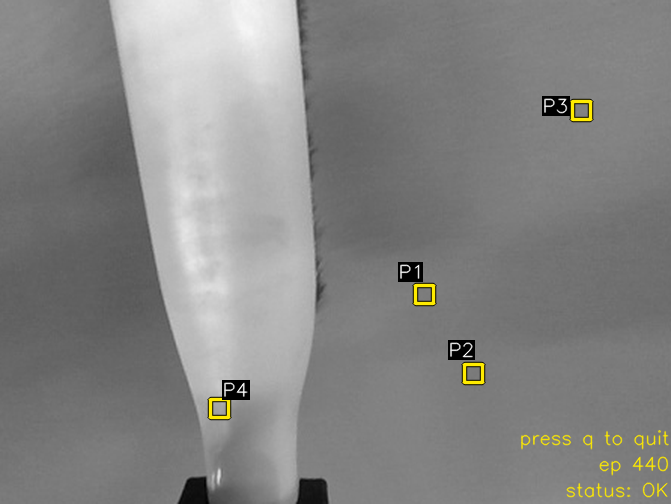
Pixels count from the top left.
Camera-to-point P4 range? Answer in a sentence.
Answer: It's 13.3 cm away.
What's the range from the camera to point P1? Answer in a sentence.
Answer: That's 23.6 cm.
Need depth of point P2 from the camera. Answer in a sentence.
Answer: That's 24.8 cm.
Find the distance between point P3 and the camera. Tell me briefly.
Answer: Estimated at 21.0 cm.
